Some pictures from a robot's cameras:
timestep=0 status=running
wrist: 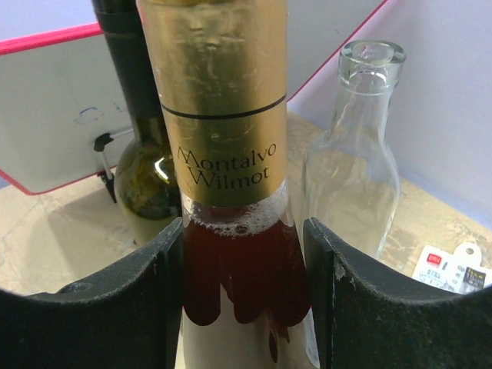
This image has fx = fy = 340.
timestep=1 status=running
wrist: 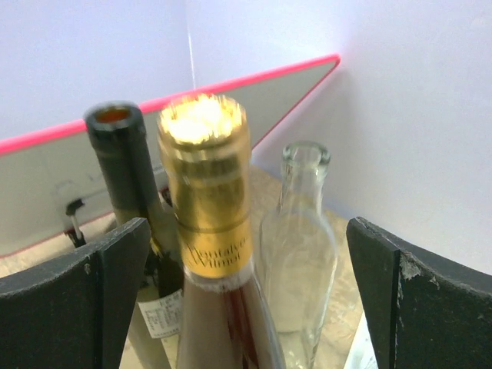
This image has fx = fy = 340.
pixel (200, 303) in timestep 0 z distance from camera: 107 millimetres
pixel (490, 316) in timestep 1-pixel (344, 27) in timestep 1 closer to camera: pixel (490, 316) in timestep 1
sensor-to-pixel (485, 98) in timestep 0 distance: 328 millimetres
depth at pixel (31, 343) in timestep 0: 45 millimetres
